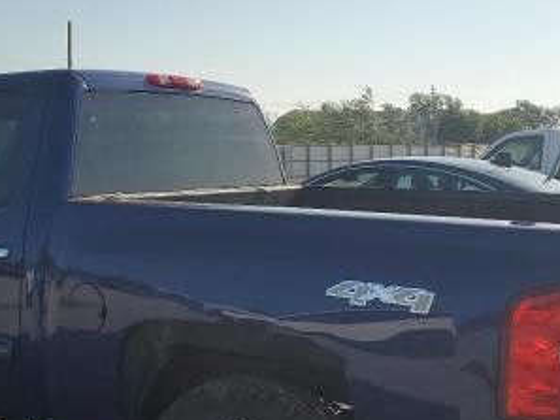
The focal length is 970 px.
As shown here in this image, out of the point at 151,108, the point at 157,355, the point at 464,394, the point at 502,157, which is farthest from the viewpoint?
the point at 502,157

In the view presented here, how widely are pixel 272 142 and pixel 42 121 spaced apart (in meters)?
1.66

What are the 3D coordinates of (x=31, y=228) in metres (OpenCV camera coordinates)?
(-1.00, 0.08, 3.82)

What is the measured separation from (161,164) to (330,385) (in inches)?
62.4

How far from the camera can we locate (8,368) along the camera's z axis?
389 cm

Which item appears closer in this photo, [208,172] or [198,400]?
[198,400]

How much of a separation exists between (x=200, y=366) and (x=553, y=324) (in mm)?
1321

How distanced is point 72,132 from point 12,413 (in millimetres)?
1195

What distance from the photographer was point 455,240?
298 centimetres

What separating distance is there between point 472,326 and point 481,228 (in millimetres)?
293

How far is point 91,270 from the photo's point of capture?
3622mm

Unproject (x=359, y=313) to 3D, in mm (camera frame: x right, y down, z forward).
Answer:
(241, 319, 3062)

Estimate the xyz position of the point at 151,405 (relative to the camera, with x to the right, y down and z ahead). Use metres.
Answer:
(-0.49, 0.75, 3.72)

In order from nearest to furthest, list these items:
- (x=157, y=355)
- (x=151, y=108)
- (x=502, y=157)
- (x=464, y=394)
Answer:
(x=464, y=394), (x=157, y=355), (x=151, y=108), (x=502, y=157)

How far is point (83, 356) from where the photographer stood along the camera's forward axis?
3681 mm

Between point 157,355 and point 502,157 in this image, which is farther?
point 502,157

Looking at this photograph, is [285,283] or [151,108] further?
[151,108]

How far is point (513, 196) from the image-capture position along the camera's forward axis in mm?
4852

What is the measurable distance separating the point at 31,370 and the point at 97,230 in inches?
26.0

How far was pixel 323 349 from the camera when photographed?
3141 mm

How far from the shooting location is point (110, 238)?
3.61 meters

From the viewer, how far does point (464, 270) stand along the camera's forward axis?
2.94 m

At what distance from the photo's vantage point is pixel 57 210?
3.79 metres
